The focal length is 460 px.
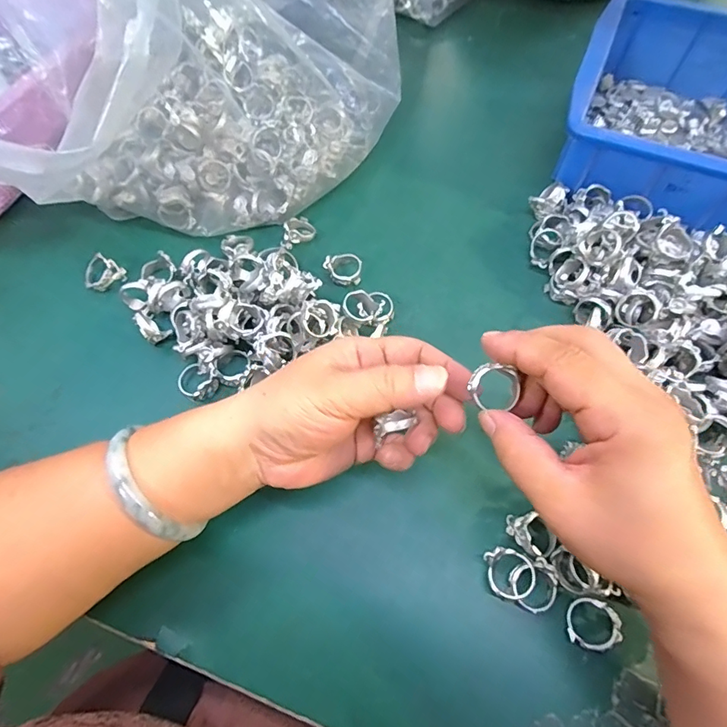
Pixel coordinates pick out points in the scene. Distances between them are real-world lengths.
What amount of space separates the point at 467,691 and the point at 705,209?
14.13 inches

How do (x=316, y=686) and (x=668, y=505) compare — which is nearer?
(x=668, y=505)

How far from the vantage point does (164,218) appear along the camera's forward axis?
0.367m

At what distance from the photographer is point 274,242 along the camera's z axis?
1.220 feet

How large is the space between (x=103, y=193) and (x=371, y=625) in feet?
1.171

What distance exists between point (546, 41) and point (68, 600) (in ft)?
1.977

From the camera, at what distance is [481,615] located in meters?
0.261

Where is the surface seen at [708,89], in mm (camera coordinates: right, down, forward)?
(302, -240, 406)

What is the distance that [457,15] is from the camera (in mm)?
488

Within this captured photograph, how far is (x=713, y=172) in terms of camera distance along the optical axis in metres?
0.310

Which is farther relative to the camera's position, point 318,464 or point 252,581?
point 252,581

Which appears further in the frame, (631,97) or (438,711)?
(631,97)

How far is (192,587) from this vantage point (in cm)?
26.9

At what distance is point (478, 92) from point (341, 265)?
0.240 metres

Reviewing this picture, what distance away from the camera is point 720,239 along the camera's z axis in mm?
332

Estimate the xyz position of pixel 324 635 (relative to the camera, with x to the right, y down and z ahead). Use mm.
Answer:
(-22, 153, 261)

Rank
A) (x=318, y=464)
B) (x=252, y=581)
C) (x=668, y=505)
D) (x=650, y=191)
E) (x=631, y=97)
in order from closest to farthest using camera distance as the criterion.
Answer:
(x=668, y=505)
(x=318, y=464)
(x=252, y=581)
(x=650, y=191)
(x=631, y=97)

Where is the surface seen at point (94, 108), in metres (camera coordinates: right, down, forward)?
(-0.150, -0.142, 0.258)

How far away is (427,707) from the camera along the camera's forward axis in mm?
247

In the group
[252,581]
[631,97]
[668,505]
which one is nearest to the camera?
[668,505]

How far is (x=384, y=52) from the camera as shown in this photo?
1.343ft

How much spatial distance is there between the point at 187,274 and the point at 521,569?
0.974ft

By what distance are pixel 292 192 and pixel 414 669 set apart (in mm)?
335
